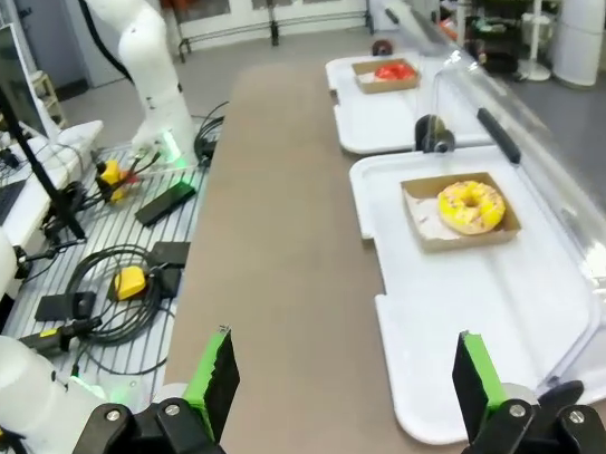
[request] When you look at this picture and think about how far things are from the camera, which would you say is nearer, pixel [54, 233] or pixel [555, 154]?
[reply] Pixel [555, 154], by the look of it.
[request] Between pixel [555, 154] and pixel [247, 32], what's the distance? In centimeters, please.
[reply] It's about 452.8cm.
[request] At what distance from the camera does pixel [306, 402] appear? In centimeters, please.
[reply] About 40.1cm from the camera.
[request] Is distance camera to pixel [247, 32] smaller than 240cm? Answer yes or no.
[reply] no
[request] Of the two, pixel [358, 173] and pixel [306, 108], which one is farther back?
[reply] Pixel [306, 108] is more distant.
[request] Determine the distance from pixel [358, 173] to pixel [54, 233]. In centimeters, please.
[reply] It comes to 78.4cm.
